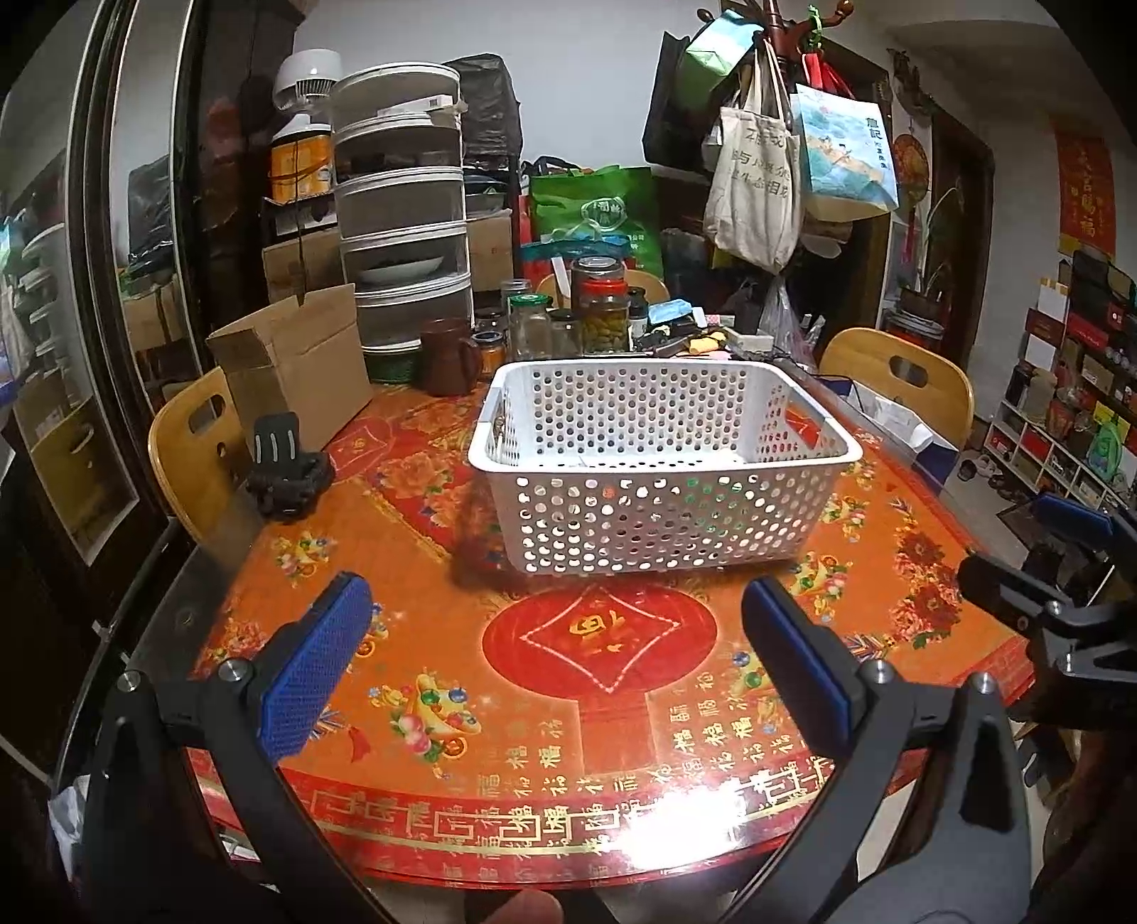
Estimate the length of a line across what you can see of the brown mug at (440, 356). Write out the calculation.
True span ≈ 10.4 cm
Opposite edges: (418, 353), (481, 362)
Span in the image = √((481 - 418)² + (362 - 353)²) = 64 px
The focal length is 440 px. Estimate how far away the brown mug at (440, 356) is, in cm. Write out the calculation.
Depth = focal length × true span / span in the image = 440 × 10.4 / 64 = 71.5 cm
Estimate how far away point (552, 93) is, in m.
1.179
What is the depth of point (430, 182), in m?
0.606
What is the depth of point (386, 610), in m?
0.332
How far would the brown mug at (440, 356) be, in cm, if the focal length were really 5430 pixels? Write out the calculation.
Depth = focal length × true span / span in the image = 5430 × 10.4 / 64 = 882.4 cm
